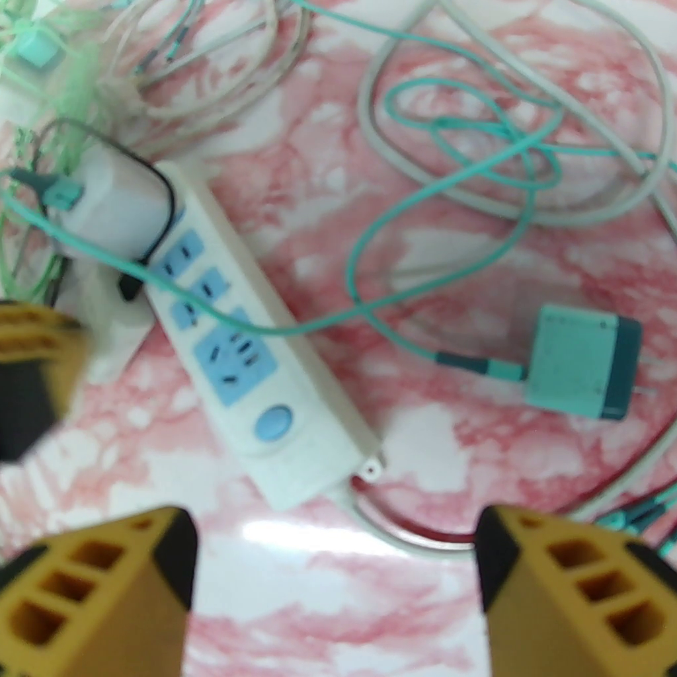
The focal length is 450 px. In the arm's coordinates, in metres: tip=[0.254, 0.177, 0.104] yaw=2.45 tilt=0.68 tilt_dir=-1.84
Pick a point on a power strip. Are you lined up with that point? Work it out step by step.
Power strip: at (275, 402)
Going straight down, the gripper lands at: (416, 460)
Offset right in the picture ≈ -0.054 m
Offset up in the picture ≈ 0.026 m
Picture right, in the arm's axes = (cos(yaw), sin(yaw)) = (cos(2.45), sin(2.45)) = (-0.770, 0.638)
Picture up, in the arm's axes = (-sin(yaw), cos(yaw)) = (-0.638, -0.770)
Move = offset right * picture right + offset up * picture up = -0.054 * (-0.770, 0.638) + 0.026 * (-0.638, -0.770) = (0.025, -0.054) m
Target = tip + move = (0.254, 0.177) + (0.025, -0.054) = (0.279, 0.123) m
Length of the move = sqrt(0.025^2 + (-0.054)^2) = 0.060 m
Lined up (within 0.02 m)? 0.060 >= 0.02, so no
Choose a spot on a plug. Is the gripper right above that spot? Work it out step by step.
Plug: at (584, 363)
Going straight down, the gripper lands at: (416, 460)
Offset right in the picture ≈ 0.070 m
Offset up in the picture ≈ 0.040 m
Picture right, in the arm's axes = (cos(yaw), sin(yaw)) = (cos(2.45), sin(2.45)) = (-0.770, 0.638)
Picture up, in the arm's axes = (-sin(yaw), cos(yaw)) = (-0.638, -0.770)
Move = offset right * picture right + offset up * picture up = 0.070 * (-0.770, 0.638) + 0.040 * (-0.638, -0.770) = (-0.079, 0.014) m
Target = tip + move = (0.254, 0.177) + (-0.079, 0.014) = (0.175, 0.191) m
Length of the move = sqrt((-0.079)^2 + 0.014^2) = 0.080 m
Lined up (within 0.02 m)? 0.080 >= 0.02, so no
